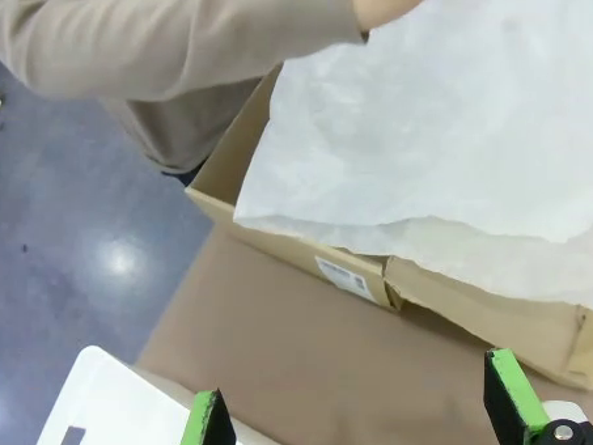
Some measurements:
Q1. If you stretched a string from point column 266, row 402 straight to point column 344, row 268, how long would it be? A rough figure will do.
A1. 17 cm

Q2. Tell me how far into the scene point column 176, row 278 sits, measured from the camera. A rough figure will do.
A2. 168 cm

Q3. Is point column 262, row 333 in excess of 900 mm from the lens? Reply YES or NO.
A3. NO

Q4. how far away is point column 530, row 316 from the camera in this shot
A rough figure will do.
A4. 42 cm

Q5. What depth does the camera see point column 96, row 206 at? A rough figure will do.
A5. 196 cm

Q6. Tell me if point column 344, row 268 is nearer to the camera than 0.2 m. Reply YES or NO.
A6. NO

